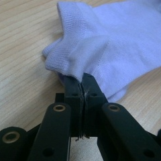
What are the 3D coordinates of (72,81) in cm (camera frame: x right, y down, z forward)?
(-0.5, 0.1, 8.9)

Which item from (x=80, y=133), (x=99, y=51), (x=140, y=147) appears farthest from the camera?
(x=99, y=51)

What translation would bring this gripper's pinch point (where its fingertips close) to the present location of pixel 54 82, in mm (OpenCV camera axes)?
(-18, -6, 4)

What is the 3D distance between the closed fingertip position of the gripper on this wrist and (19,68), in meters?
0.050

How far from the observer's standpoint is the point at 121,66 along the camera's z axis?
0.108m

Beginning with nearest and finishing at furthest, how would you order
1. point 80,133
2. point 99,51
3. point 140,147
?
point 140,147 → point 80,133 → point 99,51

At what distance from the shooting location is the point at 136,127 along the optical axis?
0.060 metres

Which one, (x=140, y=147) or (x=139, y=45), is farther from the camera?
(x=139, y=45)

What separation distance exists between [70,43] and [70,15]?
0.064 feet

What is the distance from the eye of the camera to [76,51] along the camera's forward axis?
0.315 ft

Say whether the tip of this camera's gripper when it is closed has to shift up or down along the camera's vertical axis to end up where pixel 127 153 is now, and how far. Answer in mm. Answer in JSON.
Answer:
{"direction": "down", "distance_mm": 17}

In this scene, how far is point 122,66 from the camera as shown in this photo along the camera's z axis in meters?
0.108

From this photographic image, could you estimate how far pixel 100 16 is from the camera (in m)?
0.139

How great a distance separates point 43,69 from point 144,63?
0.079 m

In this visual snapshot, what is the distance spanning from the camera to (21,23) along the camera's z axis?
132 mm

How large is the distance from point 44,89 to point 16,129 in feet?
0.188

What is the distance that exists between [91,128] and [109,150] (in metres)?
0.014

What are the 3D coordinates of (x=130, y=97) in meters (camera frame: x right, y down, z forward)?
(0.043, 0.014, 0.131)

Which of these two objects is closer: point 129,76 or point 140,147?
point 140,147

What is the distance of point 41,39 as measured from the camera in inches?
5.16

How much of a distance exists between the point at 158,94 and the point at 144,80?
0.055 feet

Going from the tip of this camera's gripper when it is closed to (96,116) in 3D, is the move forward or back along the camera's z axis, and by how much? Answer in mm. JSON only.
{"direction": "back", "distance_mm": 37}

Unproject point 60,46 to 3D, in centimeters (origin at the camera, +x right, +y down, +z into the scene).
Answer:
(-1.4, -2.4, 9.9)

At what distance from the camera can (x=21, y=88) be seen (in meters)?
0.109

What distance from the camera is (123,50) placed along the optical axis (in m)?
0.113

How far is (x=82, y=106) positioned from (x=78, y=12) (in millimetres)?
66

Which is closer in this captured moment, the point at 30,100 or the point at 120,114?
the point at 120,114
